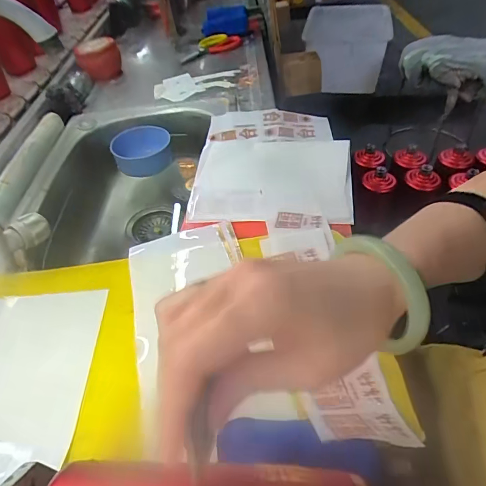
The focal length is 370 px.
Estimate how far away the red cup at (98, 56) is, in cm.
93.8
